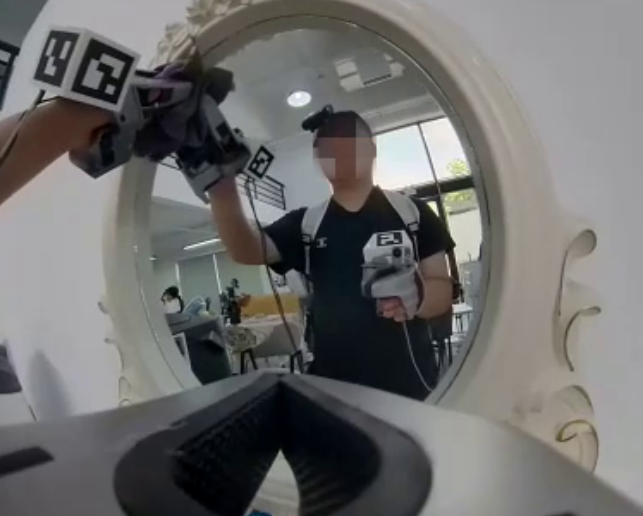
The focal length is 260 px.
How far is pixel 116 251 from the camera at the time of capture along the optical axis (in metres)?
0.313

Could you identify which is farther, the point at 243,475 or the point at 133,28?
the point at 133,28

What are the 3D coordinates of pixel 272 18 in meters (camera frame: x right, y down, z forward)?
(-0.054, -0.323, 0.268)

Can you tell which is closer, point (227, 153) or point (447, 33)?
point (447, 33)

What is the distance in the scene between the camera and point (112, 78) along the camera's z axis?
16.6cm

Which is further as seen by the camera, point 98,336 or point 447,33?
point 98,336

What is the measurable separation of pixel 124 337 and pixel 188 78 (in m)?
0.390

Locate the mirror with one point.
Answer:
(308, 208)

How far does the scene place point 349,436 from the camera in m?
0.069

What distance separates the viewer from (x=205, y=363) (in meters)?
1.056

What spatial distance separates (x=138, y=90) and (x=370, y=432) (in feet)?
1.156

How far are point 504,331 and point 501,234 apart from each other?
0.074m

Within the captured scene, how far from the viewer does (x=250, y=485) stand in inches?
3.28

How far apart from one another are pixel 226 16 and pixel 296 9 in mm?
99

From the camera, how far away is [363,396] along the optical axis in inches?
3.49

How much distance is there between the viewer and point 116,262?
0.313 metres

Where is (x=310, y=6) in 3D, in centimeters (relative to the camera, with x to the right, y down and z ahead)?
(-0.1, -30.4, 23.9)

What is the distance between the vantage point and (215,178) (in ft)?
1.319
